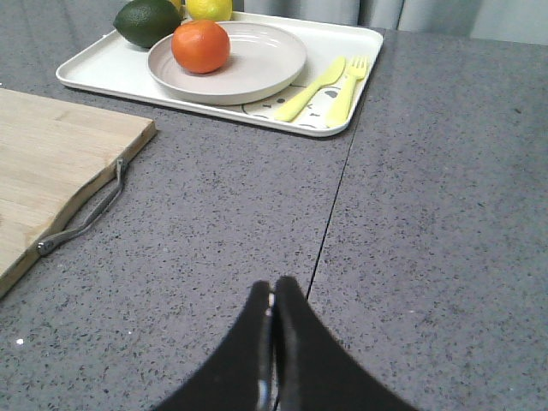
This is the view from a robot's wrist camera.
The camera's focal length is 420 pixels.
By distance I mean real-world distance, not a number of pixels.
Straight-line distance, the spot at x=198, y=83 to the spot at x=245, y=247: 271 millimeters.
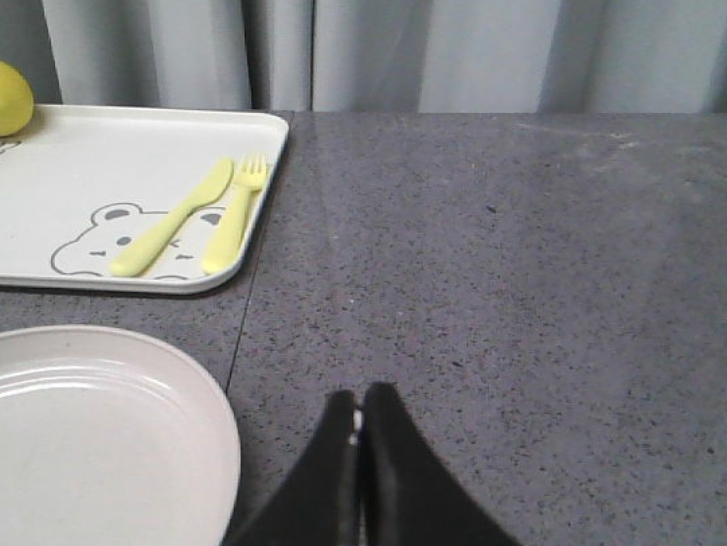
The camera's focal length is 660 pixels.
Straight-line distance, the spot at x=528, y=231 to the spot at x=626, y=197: 103 millimeters.
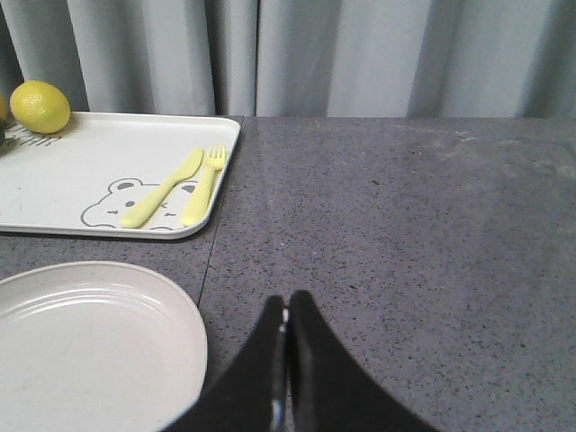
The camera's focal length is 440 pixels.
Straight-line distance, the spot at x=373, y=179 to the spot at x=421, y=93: 229 millimeters.
